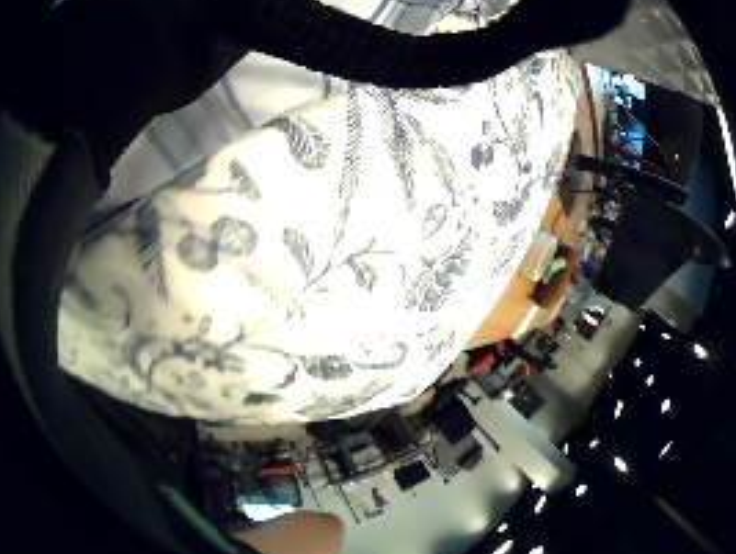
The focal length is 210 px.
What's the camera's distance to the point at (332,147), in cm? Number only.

9.3

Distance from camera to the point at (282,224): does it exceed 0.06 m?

Yes

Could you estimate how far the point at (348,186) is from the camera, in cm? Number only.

10.8

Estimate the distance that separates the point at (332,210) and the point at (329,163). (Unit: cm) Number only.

2.6

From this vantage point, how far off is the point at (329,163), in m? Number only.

0.098

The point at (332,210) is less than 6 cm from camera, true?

No

